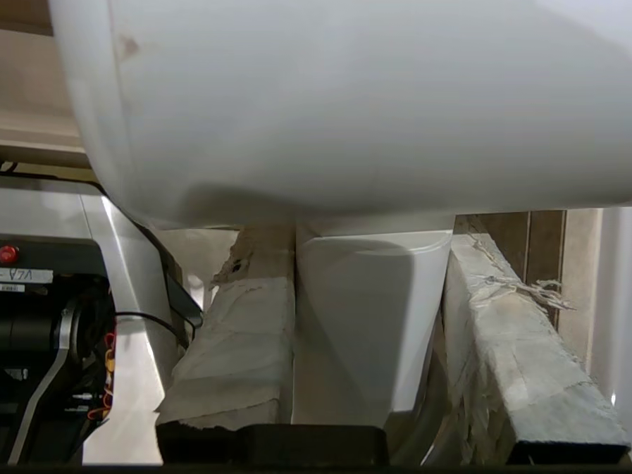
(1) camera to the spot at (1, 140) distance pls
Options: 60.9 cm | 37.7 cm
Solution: 60.9 cm
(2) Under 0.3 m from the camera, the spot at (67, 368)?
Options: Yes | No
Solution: No
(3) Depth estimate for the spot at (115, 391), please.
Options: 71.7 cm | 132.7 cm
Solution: 71.7 cm
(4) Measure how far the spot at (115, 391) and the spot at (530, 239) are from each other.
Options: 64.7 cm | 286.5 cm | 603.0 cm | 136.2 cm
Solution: 64.7 cm
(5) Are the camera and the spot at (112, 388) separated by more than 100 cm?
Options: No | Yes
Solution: No
